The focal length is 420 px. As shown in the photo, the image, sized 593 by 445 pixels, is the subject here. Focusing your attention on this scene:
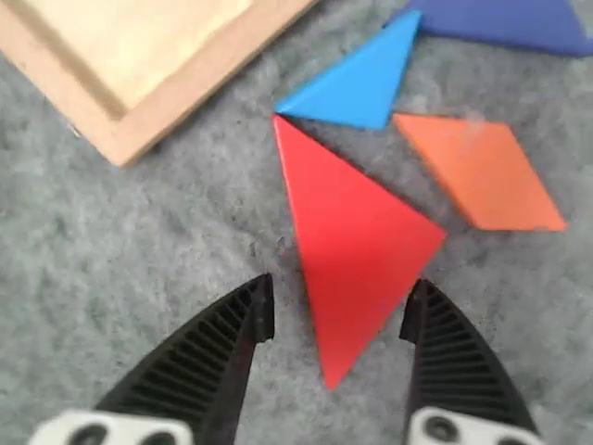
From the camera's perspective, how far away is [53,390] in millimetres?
142

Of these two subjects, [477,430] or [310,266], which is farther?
[310,266]

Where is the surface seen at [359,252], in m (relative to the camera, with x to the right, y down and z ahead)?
(0.018, 0.010, 0.136)

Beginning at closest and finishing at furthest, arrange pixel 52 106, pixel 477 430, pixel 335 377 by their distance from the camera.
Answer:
pixel 477 430
pixel 52 106
pixel 335 377

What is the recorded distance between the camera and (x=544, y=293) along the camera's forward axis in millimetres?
157

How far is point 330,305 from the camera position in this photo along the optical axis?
0.139 metres

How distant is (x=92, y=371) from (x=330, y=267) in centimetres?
8.8

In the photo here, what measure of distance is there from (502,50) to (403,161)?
48 mm

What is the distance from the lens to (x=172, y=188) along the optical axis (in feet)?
0.436

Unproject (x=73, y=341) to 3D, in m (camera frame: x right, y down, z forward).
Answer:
(-0.077, 0.039, 0.139)

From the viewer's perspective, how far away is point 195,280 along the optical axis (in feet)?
0.459

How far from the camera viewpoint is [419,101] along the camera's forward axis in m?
0.136

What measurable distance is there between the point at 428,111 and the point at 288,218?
5.8 cm

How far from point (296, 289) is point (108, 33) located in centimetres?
9.7

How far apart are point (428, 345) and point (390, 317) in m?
0.055

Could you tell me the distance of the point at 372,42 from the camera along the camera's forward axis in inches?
4.76

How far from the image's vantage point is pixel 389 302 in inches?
5.56

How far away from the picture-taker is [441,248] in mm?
148

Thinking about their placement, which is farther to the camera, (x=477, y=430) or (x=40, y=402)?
(x=40, y=402)

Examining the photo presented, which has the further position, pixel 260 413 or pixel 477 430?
pixel 260 413

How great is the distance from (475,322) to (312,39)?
0.378 feet

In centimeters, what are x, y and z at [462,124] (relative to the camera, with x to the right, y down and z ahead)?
(4.9, -3.0, 13.0)

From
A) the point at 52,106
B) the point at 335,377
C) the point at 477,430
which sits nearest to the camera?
the point at 477,430
